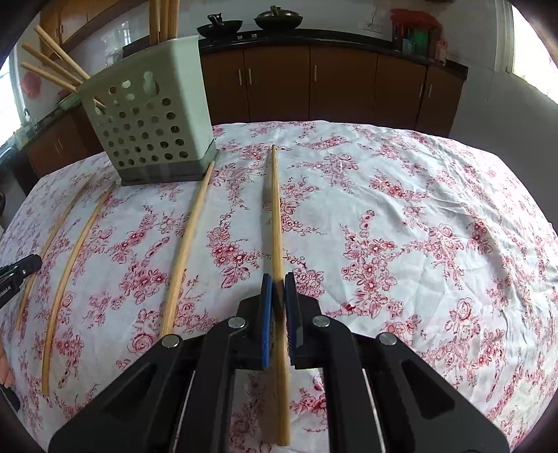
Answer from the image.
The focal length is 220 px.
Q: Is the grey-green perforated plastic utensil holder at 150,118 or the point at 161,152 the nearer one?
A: Closer: the grey-green perforated plastic utensil holder at 150,118
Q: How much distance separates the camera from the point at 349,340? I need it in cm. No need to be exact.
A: That's 6 cm.
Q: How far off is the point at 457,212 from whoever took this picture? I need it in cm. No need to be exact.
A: I'd say 17 cm.
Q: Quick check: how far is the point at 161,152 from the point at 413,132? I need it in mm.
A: Approximately 375 mm.
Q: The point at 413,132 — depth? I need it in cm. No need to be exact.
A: Roughly 29 cm from the viewpoint.
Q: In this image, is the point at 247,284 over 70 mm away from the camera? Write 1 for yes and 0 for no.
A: 1
